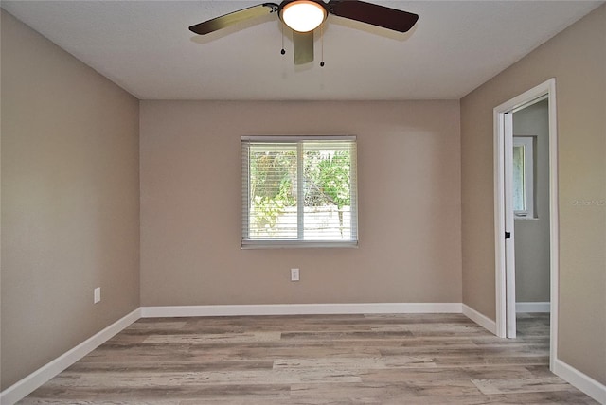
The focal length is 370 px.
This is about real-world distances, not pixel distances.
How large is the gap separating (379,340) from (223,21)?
270 cm

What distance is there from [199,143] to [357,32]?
2.15 meters

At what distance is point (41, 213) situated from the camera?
2.47m

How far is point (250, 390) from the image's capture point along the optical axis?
2357 mm

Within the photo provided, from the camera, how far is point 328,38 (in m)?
2.58

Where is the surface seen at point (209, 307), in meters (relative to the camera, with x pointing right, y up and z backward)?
(-1.00, -1.12, -3.93)

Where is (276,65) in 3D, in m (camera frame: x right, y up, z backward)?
(-0.22, 1.13, -3.05)

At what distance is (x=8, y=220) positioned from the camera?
2.19 metres

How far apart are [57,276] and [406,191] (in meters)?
3.25

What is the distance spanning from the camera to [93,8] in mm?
2154

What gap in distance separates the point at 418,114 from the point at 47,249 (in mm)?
3581

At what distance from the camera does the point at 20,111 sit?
7.47 feet

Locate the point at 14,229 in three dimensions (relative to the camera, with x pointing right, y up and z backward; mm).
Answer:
(-1751, -164, -2234)

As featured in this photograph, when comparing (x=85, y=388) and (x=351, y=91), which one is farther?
(x=351, y=91)

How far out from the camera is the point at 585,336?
2.29 meters

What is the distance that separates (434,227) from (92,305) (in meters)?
3.36

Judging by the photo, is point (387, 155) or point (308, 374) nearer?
point (308, 374)

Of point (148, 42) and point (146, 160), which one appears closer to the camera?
point (148, 42)

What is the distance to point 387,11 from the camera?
1716mm

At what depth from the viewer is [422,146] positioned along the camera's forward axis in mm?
4004

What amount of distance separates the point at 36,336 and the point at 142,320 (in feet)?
4.71
